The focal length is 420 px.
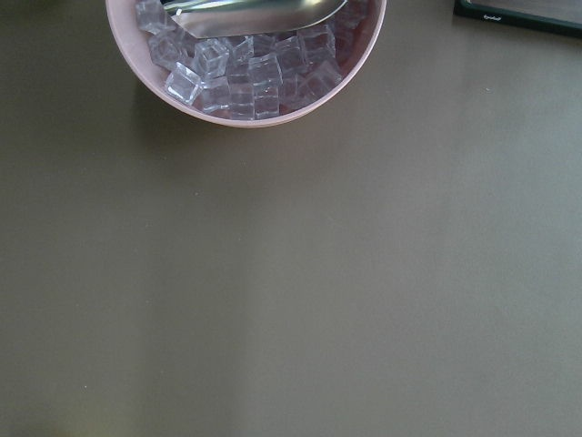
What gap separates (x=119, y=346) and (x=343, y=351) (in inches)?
8.09

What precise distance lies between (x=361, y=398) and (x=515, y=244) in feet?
0.66

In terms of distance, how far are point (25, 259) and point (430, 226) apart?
0.38 m

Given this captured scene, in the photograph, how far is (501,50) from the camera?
0.40m

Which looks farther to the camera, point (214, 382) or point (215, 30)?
point (214, 382)

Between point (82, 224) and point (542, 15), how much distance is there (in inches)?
18.52

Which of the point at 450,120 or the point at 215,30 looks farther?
the point at 450,120

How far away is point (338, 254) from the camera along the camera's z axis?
15.32 inches

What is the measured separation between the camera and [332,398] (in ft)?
1.26

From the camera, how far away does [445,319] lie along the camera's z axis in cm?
38.8

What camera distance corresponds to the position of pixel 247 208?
39.0cm

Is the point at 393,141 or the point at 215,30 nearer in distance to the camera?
the point at 215,30

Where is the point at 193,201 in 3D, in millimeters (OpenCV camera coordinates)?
(-92, -14, 390)

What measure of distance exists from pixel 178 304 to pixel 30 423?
17.4cm

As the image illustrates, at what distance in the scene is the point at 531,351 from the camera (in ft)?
1.27

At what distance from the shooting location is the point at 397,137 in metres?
0.39

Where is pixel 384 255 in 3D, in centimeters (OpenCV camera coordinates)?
(8.5, 3.5, 38.9)

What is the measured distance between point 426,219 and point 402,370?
0.459 ft

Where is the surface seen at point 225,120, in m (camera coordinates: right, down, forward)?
(-0.048, -0.070, 0.303)

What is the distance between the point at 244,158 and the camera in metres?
0.39

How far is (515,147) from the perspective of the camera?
1.288 ft
